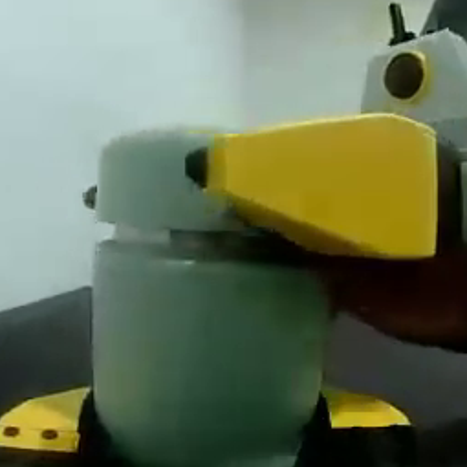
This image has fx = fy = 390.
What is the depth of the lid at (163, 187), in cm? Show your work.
Actual span ≈ 1.8 cm
Endpoints: (161, 131), (166, 232)
Span in pixels = sqrt((166 - 161)^2 + (232 - 131)^2) = 101 px
Depth = focal length * actual span / span in pixels = 390 * 1.8 / 101 = 7.0 cm
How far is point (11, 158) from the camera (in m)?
0.578
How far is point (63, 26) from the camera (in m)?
0.675
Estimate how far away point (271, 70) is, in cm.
233.3
